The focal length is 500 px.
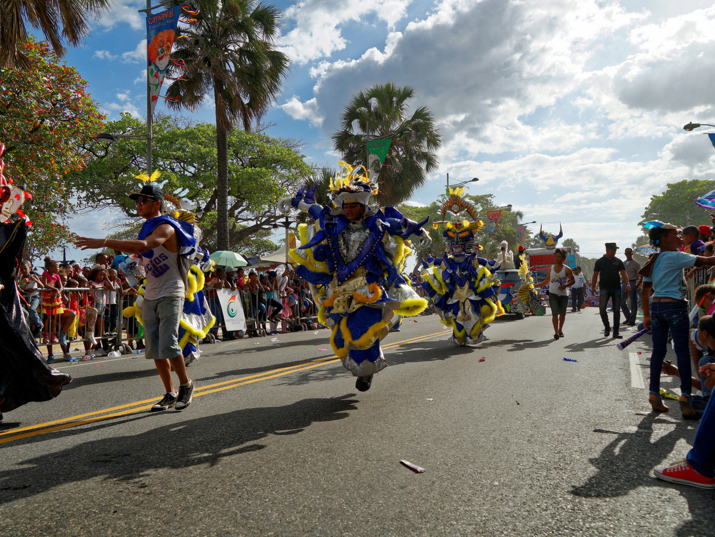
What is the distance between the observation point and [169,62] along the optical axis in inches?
617

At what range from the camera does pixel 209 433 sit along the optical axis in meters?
3.89

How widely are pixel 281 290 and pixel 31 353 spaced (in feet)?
34.6

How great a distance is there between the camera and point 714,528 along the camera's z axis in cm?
229

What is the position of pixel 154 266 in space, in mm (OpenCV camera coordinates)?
(-1911, -16, 4719)

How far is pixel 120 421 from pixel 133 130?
24.8 meters

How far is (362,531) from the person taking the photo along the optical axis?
2.27 metres

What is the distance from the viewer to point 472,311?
9599 mm

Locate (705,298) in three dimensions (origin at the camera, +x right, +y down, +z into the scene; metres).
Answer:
(3.45, 0.30, 4.94)

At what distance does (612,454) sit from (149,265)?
413 centimetres

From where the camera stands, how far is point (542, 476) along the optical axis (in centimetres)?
295

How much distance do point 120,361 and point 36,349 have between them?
4.54m

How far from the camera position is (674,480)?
2823 mm

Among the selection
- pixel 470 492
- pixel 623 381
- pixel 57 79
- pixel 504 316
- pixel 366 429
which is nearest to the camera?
pixel 470 492

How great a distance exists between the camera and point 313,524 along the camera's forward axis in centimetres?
235

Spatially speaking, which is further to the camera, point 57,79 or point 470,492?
point 57,79

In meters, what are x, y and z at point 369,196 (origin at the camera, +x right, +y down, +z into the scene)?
(0.13, -0.77, 5.38)

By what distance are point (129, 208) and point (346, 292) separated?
24010 millimetres

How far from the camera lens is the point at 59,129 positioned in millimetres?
14782

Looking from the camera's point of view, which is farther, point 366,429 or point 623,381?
point 623,381

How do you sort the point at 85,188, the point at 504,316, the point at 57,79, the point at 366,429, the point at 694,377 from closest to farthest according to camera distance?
the point at 366,429 → the point at 694,377 → the point at 57,79 → the point at 504,316 → the point at 85,188

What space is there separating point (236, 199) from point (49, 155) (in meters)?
13.8

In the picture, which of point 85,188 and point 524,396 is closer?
point 524,396
